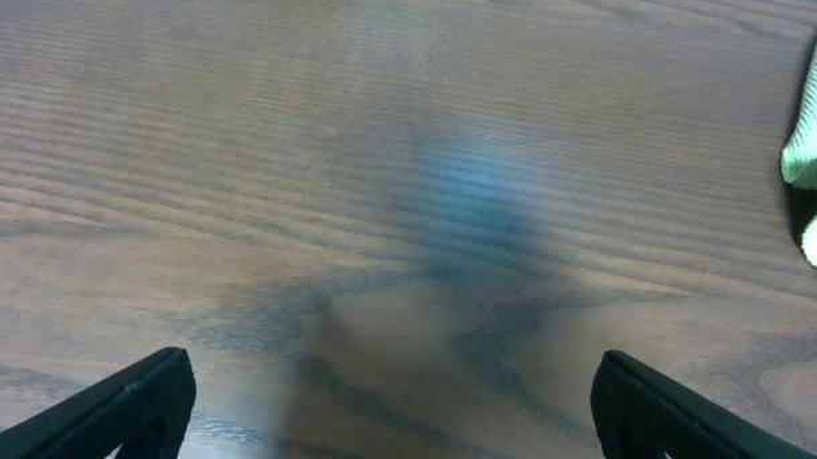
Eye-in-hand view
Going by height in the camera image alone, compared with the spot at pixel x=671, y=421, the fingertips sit higher.
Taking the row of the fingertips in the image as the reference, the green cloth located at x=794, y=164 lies above it.
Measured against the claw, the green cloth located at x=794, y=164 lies right.
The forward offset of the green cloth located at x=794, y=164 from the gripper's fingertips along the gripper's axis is 0.148 metres.
